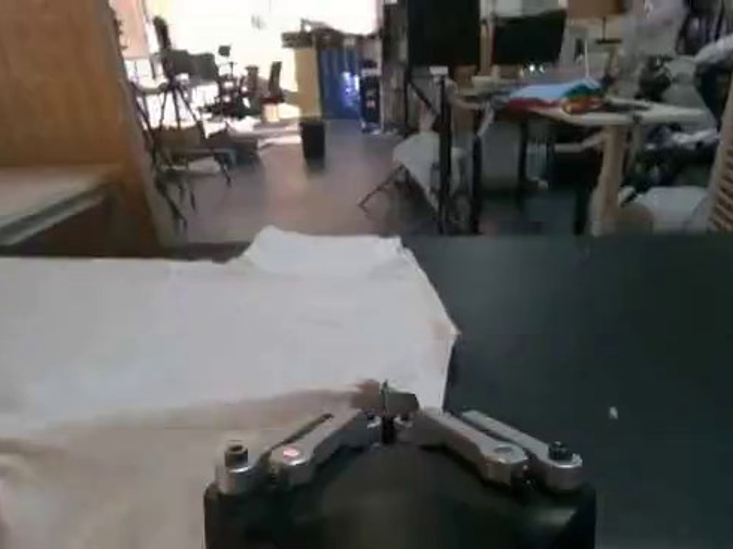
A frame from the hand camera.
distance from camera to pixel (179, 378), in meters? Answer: 0.354 meters
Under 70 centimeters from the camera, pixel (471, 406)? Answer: Yes
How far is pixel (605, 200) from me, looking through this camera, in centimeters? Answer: 164.4 centimeters
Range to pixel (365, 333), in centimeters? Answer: 40.4 centimeters
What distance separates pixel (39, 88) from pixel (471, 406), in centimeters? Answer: 150.5 centimeters
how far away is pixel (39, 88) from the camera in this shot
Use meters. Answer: 1.312 meters
